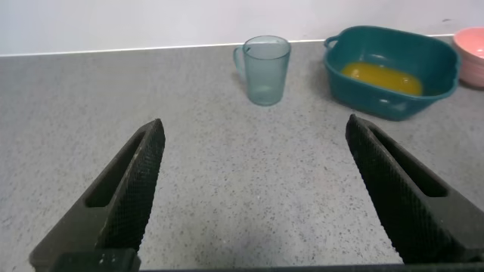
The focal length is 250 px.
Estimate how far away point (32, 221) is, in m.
0.348
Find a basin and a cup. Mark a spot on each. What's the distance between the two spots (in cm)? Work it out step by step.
Basin: at (393, 55), depth ≈ 51.1 cm
Cup: at (266, 69), depth ≈ 41.5 cm
Gap across the image ≈ 28.6 cm
Depth gap = 51.1 − 41.5 = 9.6 cm
Straight-line distance = √(gap across the image² + depth gap²) = √(28.6² + 9.6²) = 30.2 cm
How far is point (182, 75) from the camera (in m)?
0.571
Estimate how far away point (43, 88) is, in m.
0.566
